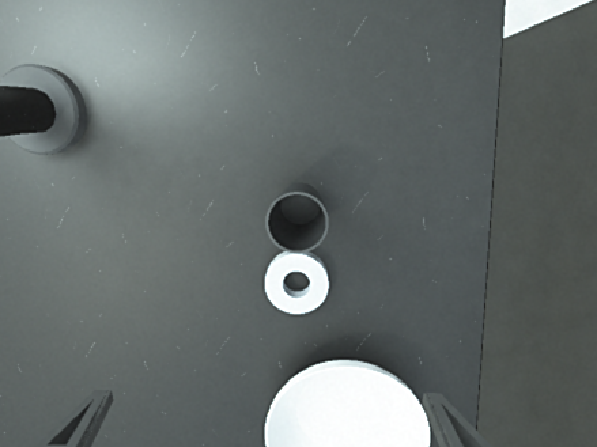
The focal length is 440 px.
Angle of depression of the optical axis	77 deg
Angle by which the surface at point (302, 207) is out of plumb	90 deg
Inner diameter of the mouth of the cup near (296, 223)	52 mm
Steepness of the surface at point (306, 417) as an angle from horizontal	0 deg
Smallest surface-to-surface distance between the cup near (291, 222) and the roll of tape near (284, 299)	26 mm
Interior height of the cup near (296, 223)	86 mm
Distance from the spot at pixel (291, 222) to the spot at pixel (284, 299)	87 mm
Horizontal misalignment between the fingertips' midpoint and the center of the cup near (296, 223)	6 mm
